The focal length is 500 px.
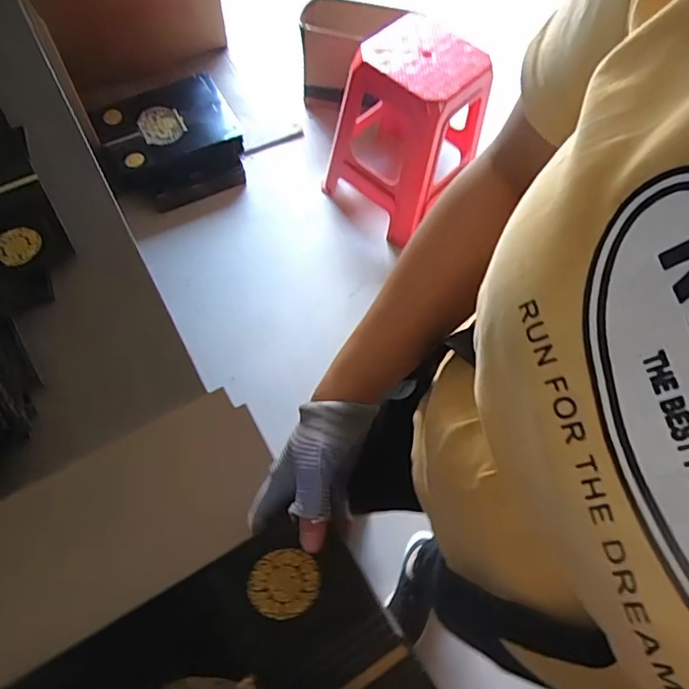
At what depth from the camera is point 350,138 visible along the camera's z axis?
4.636 feet

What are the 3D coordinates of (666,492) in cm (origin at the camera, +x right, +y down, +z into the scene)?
(9.3, 4.3, 14.5)

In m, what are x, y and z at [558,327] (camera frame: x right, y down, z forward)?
(0.073, -0.006, 0.171)

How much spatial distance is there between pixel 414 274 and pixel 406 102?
99.1 cm

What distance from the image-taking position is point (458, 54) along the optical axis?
1218mm

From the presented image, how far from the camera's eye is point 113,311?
617 mm

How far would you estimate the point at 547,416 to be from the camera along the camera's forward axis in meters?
0.177

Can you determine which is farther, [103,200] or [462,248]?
[103,200]

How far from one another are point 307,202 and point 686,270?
1.476 m

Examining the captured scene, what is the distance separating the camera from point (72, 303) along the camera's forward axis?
59.3cm

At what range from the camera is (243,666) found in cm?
38.3

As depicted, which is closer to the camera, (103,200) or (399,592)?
(103,200)

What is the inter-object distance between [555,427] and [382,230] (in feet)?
4.461

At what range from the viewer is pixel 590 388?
0.165m

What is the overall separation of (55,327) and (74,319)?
23 millimetres

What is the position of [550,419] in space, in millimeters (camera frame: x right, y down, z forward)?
(72, 26, 176)

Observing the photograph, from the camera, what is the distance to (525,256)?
0.185 meters

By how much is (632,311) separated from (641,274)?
1.2 centimetres

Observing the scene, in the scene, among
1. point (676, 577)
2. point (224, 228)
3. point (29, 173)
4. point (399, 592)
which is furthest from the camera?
point (224, 228)

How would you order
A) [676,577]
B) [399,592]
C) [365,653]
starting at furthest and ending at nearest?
[399,592] > [365,653] > [676,577]

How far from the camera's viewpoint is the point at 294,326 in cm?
136.5

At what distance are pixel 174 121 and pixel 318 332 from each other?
77.7 cm

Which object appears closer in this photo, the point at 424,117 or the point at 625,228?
the point at 625,228
